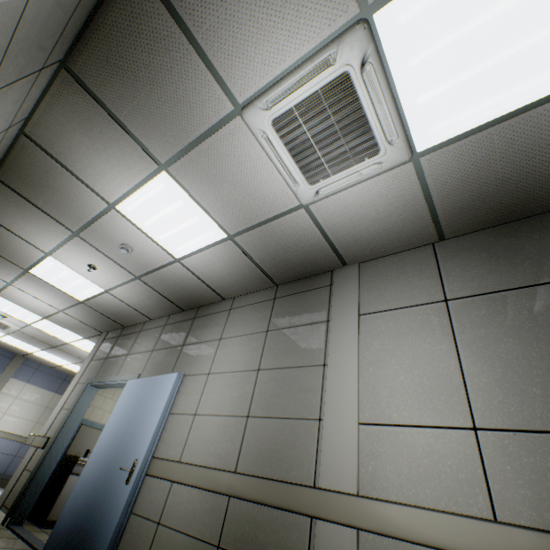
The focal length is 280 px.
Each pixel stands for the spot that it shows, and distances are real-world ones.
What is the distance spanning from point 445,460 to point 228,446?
190 centimetres

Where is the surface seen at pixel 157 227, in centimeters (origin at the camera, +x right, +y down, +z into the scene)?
(-143, -58, 341)

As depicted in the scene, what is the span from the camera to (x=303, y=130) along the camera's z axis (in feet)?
7.16

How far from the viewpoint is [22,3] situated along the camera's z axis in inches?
51.6

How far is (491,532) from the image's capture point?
149 centimetres

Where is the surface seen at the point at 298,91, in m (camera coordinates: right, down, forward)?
(0.16, -1.28, 1.99)

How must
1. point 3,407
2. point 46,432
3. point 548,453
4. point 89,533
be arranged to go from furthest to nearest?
1. point 3,407
2. point 46,432
3. point 89,533
4. point 548,453

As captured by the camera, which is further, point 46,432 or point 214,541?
point 46,432

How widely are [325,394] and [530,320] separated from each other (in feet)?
5.32

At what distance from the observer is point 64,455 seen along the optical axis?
17.4 feet

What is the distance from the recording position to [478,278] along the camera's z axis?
2391 millimetres

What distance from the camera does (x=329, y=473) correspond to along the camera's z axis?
6.92 ft

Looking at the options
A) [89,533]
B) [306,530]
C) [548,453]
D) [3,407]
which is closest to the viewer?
[548,453]

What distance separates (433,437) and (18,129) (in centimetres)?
437

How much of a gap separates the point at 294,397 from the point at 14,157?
381 centimetres

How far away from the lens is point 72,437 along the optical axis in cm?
547

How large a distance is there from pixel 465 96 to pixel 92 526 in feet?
16.4

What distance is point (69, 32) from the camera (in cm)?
190

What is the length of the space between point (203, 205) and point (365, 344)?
7.06 ft

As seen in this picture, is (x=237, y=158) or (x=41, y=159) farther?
(x=41, y=159)

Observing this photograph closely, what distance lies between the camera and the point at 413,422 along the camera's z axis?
2.03m

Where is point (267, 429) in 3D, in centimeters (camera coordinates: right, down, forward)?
(-8, 145, 265)
